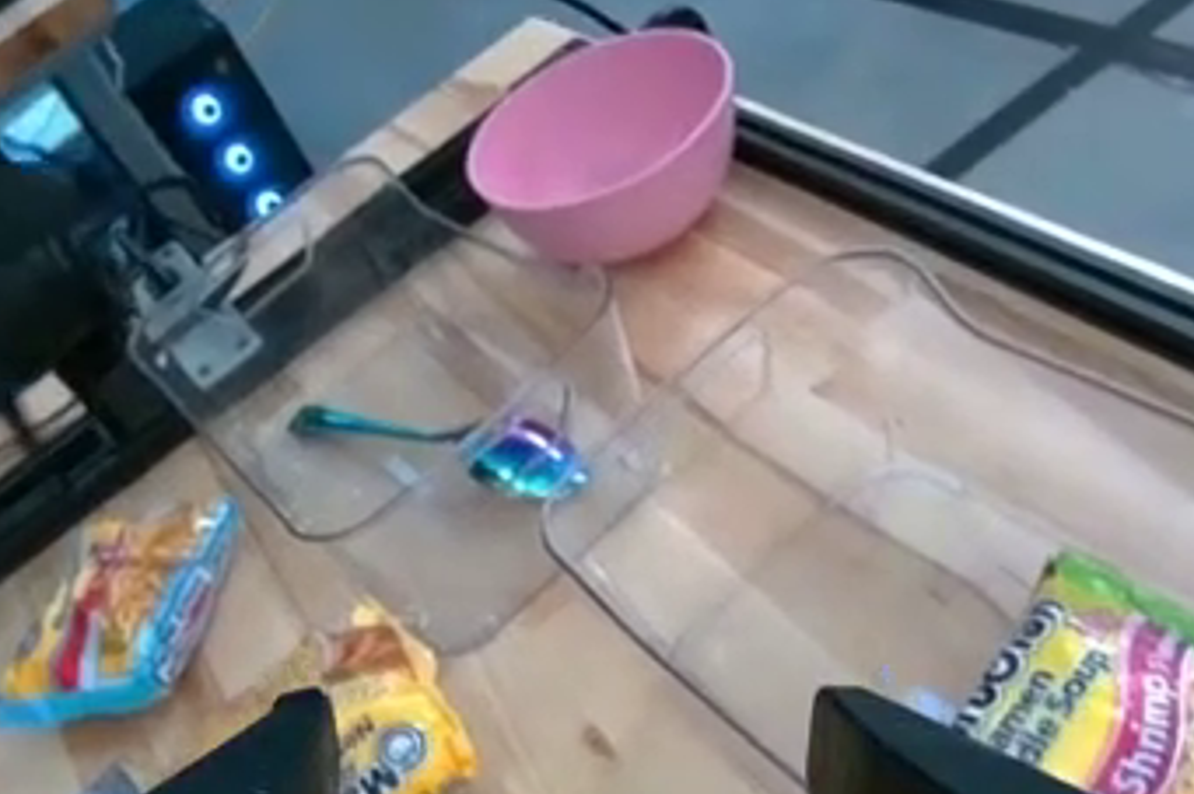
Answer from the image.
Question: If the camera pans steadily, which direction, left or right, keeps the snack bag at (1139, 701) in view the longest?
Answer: Right.

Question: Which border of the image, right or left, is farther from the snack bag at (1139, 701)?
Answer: Left.

